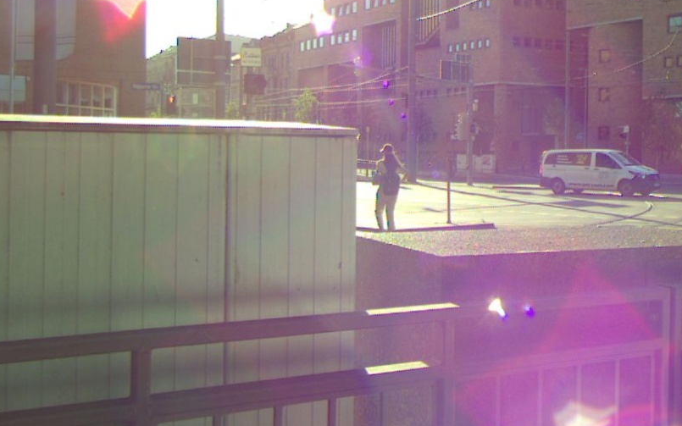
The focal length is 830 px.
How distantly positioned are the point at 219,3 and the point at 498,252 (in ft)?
74.6

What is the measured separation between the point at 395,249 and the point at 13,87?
17.5 metres

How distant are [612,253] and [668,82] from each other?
59.0 metres

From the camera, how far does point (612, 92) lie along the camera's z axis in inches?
2796

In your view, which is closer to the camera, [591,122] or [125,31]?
[125,31]

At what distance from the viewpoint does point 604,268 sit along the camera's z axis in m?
10.8

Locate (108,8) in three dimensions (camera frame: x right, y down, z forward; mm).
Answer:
(-7497, -6434, 27546)

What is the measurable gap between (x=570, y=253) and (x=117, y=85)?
19.3 metres

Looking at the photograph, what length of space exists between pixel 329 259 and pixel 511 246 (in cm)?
335

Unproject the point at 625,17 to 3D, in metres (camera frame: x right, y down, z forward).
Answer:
(25.00, -16.45, 70.18)

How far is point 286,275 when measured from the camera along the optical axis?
10.5 m

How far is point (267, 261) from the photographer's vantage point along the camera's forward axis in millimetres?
11742

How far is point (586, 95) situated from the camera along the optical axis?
7320 centimetres

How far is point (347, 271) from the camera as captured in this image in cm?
1076

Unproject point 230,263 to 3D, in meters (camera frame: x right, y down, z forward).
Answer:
(-1.47, 0.65, 11.56)

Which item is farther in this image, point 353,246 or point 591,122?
point 591,122

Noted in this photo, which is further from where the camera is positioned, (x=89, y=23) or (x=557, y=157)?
(x=557, y=157)

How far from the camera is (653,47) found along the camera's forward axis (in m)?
66.7

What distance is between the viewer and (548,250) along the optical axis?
42.2ft

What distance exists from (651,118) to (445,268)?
177 feet

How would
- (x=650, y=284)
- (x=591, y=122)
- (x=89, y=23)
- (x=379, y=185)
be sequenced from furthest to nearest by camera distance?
1. (x=591, y=122)
2. (x=89, y=23)
3. (x=379, y=185)
4. (x=650, y=284)

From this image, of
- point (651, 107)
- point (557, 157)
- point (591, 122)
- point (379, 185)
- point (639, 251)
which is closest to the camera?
point (639, 251)

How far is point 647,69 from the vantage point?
67440 mm
